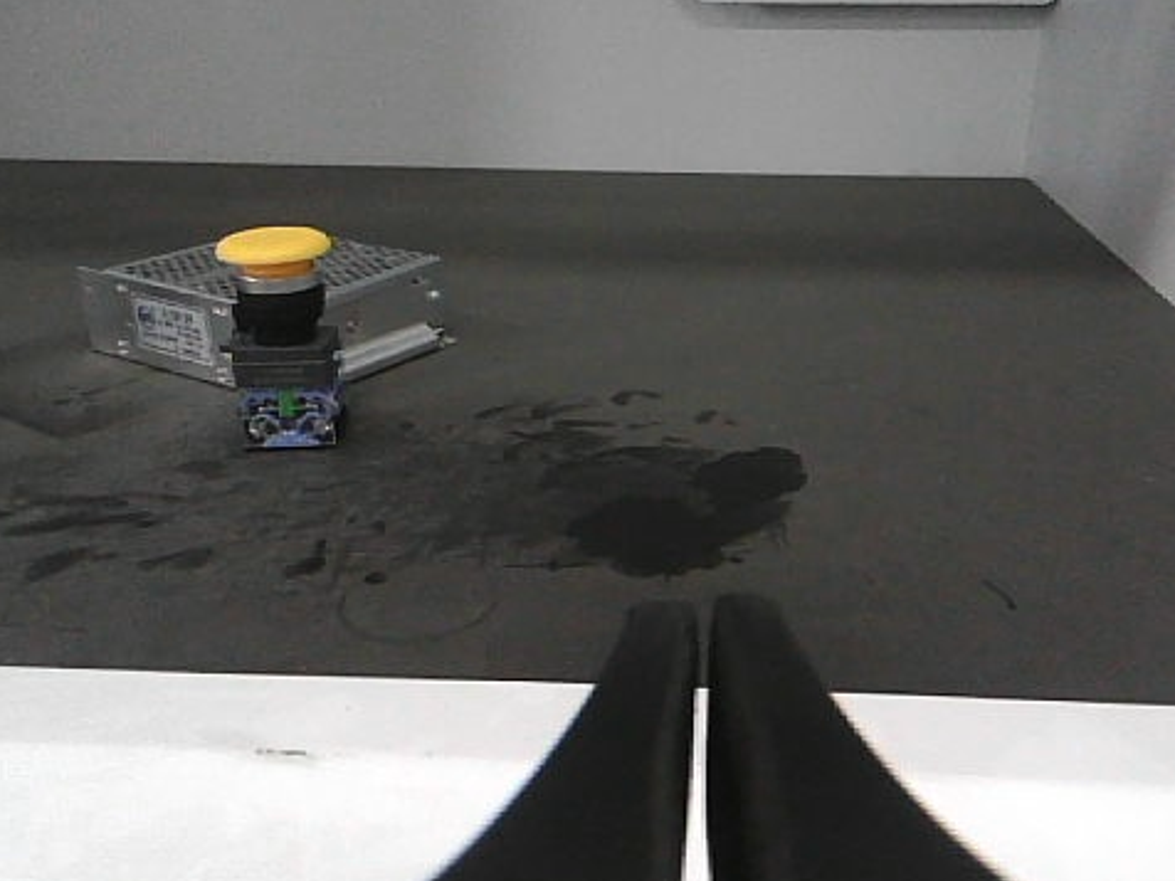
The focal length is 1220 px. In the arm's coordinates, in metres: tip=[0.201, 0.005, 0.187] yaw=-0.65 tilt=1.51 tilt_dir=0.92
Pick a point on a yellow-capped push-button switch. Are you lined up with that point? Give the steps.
Yellow-capped push-button switch: pixel (270, 252)
Where the gripper would land if lowered straight down: below the image
Error right in the image ≈ -0.142 m
Error up in the image ≈ 0.304 m
Image right, in the arm's axes = (cos(yaw), sin(yaw)) = (cos(-0.65), sin(-0.65)) = (0.796, -0.605)
Image up, in the arm's axes = (-sin(yaw), cos(yaw)) = (0.605, 0.796)
Move = error right × image right + error up × image up = -0.142 × (0.796, -0.605) + 0.304 × (0.605, 0.796) = (0.071, 0.328) m
Target = tip + move = (0.201, 0.005) + (0.071, 0.328) = (0.272, 0.333) m
Length of the move = √(0.071² + 0.328²) = 0.336 m
Lined up (within 0.02 m)? 0.336 ≥ 0.02, so no
